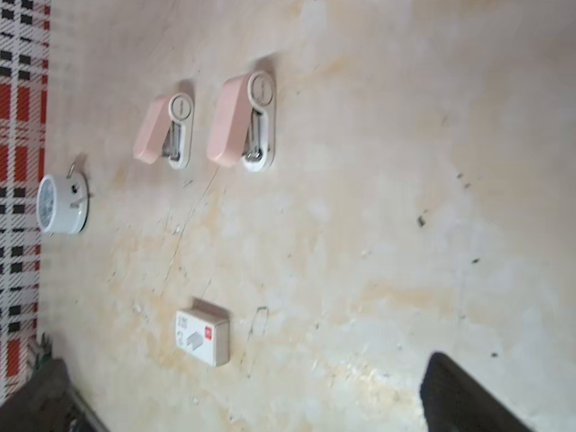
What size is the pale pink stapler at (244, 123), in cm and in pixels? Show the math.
Real size: about 6.0 cm
Endpoints: (238, 161), (254, 72)
Size in pixels = sqrt((254 - 238)^2 + (161 - 72)^2) = 90 px
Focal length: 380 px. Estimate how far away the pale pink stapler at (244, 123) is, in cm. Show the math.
Distance = focal length * real size / size in pixels = 380 * 6.0 / 90 = 25.3 cm
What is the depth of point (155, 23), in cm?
42.0
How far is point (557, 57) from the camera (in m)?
0.16
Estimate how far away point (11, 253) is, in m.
0.76
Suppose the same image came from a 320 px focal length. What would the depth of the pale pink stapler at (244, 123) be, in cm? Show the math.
Distance = focal length * real size / size in pixels = 320 * 6.0 / 90 = 21.3 cm
